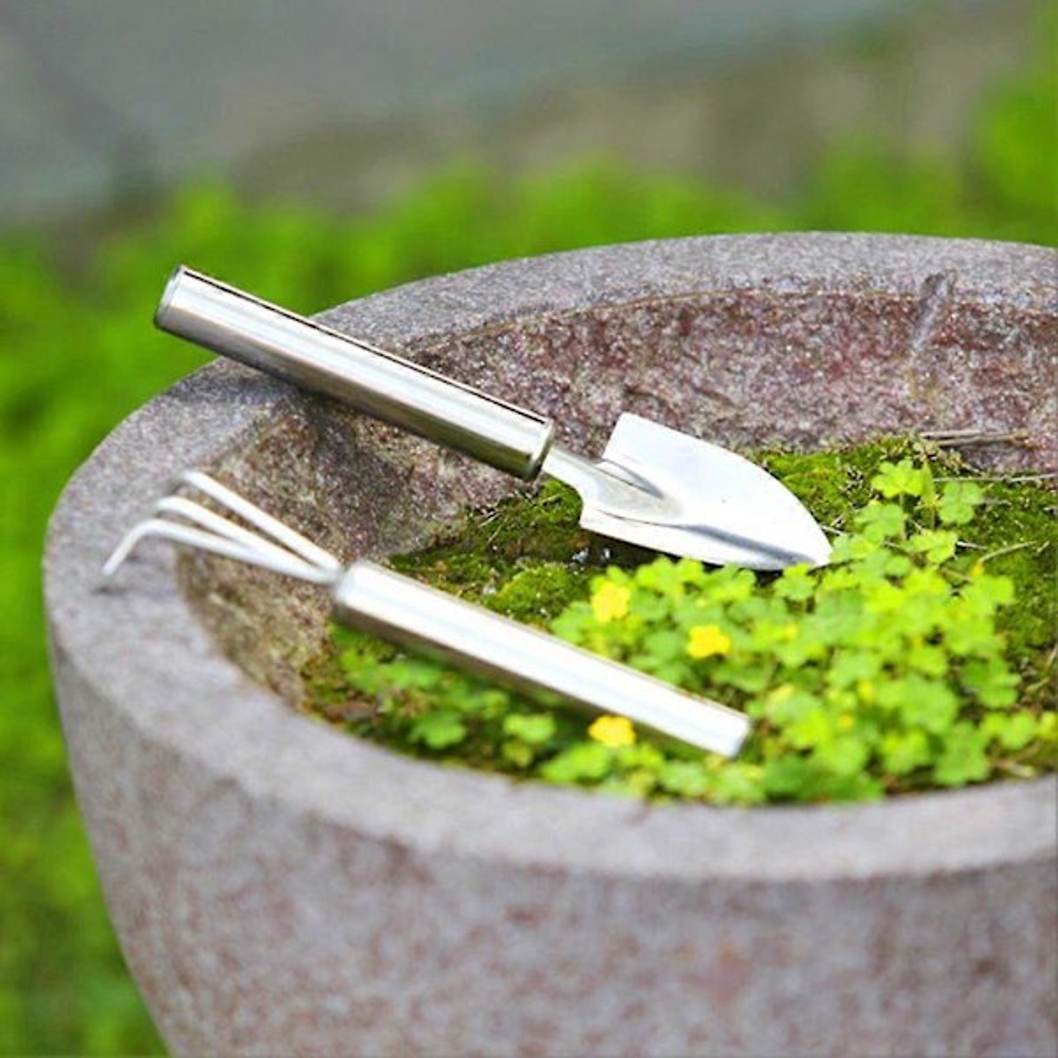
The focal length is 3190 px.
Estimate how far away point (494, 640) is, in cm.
76.2
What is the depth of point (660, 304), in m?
0.910
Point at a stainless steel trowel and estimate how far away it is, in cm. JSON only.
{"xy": [515, 438], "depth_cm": 83.9}
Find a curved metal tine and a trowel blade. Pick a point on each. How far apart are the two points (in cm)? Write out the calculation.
Curved metal tine: at (216, 549), depth ~ 77.0 cm
Trowel blade: at (693, 501), depth ~ 87.0 cm
Difference in the image plane ~ 12.1 cm
Depth difference = 87.0 - 77.0 = 10.0 cm
Straight-line distance = sqrt(difference in the image plane**2 + depth difference**2) = sqrt(12.1**2 + 10.0**2) = 15.7 cm
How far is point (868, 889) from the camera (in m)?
0.684
